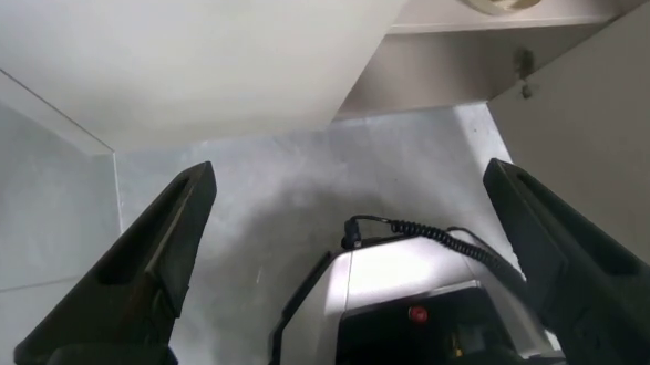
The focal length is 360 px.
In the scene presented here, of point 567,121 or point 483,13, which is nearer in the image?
point 483,13

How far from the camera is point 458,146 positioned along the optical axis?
0.91 m

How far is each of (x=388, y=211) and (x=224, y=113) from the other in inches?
17.99

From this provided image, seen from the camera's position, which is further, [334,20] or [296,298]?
[296,298]

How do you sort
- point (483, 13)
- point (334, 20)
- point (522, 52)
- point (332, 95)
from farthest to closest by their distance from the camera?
point (522, 52) > point (332, 95) > point (483, 13) > point (334, 20)

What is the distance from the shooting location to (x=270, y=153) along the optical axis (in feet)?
2.65

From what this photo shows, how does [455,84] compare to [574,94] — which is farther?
[455,84]

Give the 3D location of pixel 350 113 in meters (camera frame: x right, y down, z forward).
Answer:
(0.049, -0.137, 0.723)

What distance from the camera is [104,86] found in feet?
1.25

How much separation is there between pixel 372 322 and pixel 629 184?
1.589 feet

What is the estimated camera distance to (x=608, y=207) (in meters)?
0.64

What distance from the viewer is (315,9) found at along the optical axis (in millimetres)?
339

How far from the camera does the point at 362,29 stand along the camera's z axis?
39.2cm

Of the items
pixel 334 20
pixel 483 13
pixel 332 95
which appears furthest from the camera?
pixel 332 95

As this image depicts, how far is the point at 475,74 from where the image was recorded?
2.637 feet

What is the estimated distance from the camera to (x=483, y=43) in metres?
0.82

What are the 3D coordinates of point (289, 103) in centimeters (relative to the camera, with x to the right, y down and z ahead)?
(-5.5, -12.1, 56.0)

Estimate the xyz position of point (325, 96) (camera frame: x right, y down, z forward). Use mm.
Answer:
(-1, -133, 568)

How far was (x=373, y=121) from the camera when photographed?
878 millimetres

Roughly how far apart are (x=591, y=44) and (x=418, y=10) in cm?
33.7

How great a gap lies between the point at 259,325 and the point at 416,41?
26.99 inches

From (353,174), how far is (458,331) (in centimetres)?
40.2

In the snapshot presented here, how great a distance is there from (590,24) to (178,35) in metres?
0.62
